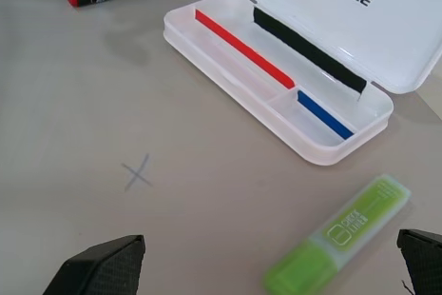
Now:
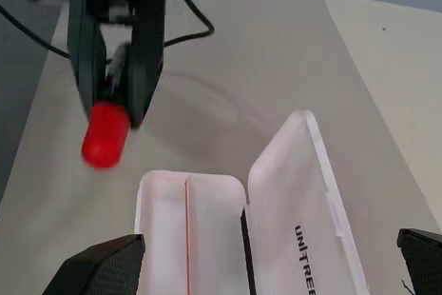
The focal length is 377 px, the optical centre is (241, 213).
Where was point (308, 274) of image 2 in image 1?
moved
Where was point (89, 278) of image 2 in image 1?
on the gripper
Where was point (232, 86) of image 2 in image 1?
out of view
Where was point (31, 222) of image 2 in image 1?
out of view
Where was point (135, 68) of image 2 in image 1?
out of view
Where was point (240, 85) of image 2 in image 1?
out of view
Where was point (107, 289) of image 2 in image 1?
on the gripper
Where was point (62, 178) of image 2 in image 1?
out of view
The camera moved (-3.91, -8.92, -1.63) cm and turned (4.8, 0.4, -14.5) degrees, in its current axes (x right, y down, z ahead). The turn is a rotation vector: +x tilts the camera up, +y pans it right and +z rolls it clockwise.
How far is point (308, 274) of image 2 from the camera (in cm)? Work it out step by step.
In image 1: it moved, so can't triangulate
Depth ≈ 22.1 cm
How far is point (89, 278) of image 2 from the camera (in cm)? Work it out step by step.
In image 1: it moves with the camera, so can't triangulate
Depth ≈ 6.9 cm
